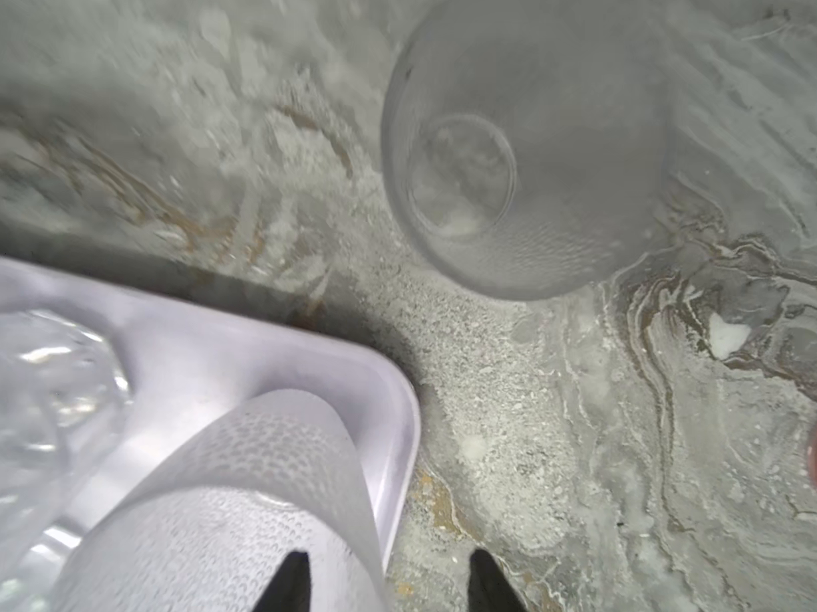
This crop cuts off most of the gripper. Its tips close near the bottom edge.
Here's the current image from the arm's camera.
> What's the lateral misalignment of the frosted whitish tumbler at (524, 127) relative to the jaws? Don't use digits.
Five centimetres to the right
> Is the tray at (200, 357) left or right of the gripper, and by how much? Don't use digits.
Eight centimetres to the left
> For this image, determine the depth of the tray at (200, 357). Don't use digits.
Nineteen centimetres
> What's the remaining forward stroke to the frosted whitish tumbler at (524, 127)? Don't use digits.
Fourteen centimetres
> Looking at the wrist camera feed, what's the up/down separation between the frosted whitish tumbler at (524, 127) and the gripper's pointing line? Don't use digits.
Seven centimetres up
